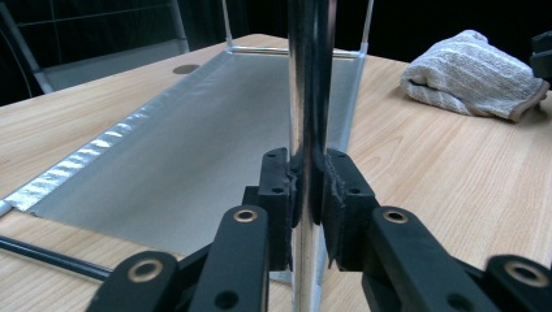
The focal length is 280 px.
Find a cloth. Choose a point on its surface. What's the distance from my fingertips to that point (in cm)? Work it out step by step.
Where the fingertips would meet: at (300, 175), depth ≈ 11.4 cm
Cloth: at (465, 77), depth ≈ 31.9 cm
Ahead = object depth − fingertip depth = 31.9 − 11.4 = 20.5 cm
Right of the fingertips ≈ 20.5 cm
Down from the fingertips ≈ -9.8 cm
Total distance = √(ahead² + right² + down²) = √(20.5² + 20.5² + (-9.8)²) = 30.6 cm
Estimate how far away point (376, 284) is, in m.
0.071
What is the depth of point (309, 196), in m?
0.092
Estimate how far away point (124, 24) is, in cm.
162.8
